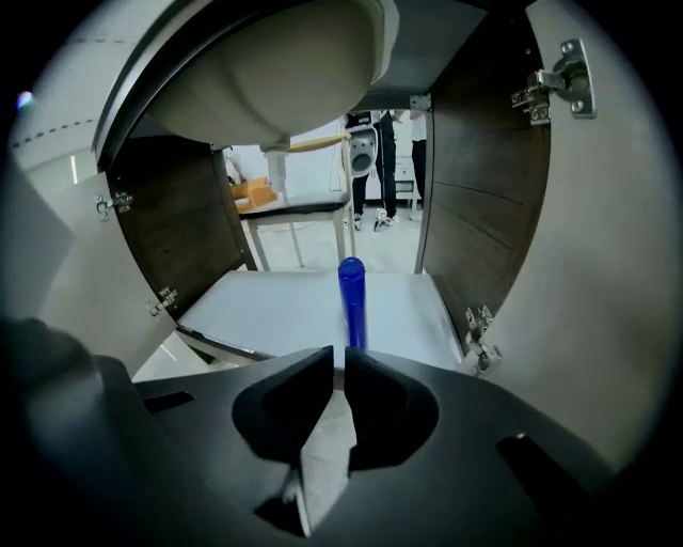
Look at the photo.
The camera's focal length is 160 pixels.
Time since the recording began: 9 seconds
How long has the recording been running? 9 seconds
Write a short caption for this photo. Gripper view through an open sink cabinet
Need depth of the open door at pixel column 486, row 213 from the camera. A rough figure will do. ~189 mm
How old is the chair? The photo doesn't show how old the chair is.
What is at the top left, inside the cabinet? The underside of a sink basin
